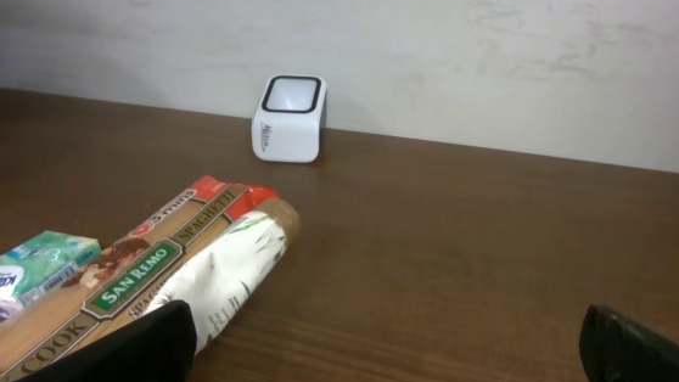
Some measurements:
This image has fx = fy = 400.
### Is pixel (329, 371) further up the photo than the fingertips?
no

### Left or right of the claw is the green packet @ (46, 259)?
left

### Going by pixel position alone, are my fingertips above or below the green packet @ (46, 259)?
below

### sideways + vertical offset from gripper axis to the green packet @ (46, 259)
9.4 in left, then 3.8 in down

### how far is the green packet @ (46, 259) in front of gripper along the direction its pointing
6.0 in

